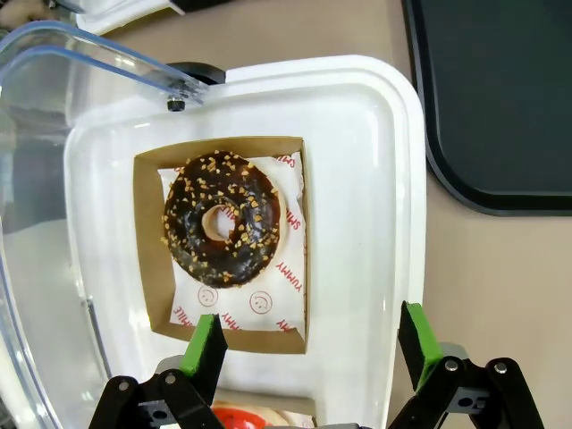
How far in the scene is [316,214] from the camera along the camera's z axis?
0.747 feet

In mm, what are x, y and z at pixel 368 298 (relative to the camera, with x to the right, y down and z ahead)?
(60, 58, 227)

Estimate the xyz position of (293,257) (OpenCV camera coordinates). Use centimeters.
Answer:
(0.6, 2.8, 23.3)

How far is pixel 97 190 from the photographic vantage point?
0.272 metres

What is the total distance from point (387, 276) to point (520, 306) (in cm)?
11.8

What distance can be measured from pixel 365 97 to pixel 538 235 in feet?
0.548

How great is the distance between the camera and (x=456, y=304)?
216 mm

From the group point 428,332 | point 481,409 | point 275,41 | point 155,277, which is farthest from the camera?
point 155,277

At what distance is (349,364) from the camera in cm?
23.7

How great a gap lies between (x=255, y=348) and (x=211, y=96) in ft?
0.601

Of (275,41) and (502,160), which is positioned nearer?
(502,160)

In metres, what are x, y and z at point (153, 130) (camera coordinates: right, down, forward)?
(-0.111, -0.074, 0.249)

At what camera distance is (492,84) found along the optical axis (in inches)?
7.41

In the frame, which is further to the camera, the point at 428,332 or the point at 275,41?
the point at 275,41

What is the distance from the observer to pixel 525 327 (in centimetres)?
20.2

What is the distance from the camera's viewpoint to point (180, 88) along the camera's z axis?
178 millimetres

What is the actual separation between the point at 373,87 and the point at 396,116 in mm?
24

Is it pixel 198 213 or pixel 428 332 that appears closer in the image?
pixel 428 332

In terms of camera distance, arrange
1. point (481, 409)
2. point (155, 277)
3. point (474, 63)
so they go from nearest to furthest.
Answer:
point (481, 409) → point (474, 63) → point (155, 277)

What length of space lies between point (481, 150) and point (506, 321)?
0.135m

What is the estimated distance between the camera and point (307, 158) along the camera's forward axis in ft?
0.731

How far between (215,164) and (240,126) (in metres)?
0.040

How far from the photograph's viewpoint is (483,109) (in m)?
0.193
